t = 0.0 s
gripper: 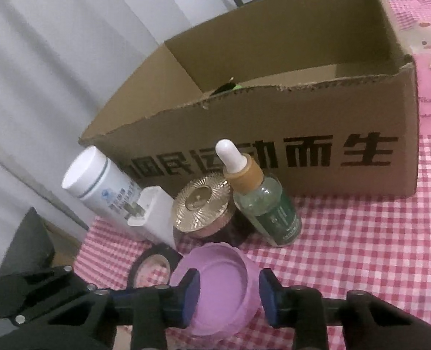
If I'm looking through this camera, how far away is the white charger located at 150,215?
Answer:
231 mm
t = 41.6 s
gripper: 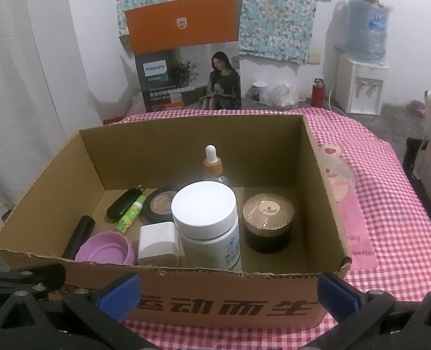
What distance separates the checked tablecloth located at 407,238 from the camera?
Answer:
274 mm
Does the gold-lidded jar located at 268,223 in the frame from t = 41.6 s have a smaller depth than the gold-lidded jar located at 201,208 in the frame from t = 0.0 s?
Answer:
no
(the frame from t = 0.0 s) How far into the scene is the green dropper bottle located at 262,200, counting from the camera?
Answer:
162 mm
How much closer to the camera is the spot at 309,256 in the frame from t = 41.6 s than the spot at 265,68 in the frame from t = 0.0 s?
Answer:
105 mm
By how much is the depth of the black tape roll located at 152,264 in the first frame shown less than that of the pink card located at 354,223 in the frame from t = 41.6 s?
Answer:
63 mm
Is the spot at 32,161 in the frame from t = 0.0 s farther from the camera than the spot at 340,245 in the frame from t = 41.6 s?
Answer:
yes
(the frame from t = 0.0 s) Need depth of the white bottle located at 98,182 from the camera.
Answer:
233 mm
